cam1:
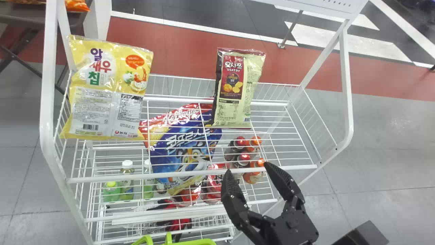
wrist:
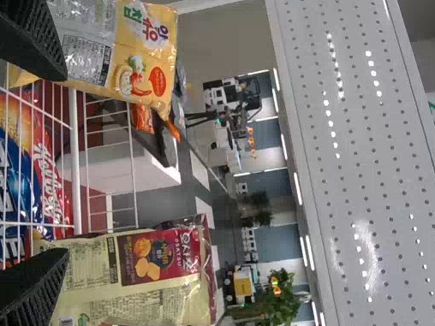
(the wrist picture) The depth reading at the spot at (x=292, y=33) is 0.513 metres.
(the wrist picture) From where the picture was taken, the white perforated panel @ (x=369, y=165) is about 0.456 metres away.
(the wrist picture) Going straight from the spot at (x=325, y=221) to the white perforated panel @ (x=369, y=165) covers 0.095 metres.
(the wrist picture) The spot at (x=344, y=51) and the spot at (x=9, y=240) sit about 0.535 metres from each other.
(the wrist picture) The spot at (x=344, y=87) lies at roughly 0.482 metres from the camera.
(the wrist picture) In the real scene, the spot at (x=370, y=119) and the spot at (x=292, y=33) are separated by 0.172 metres, point to point.
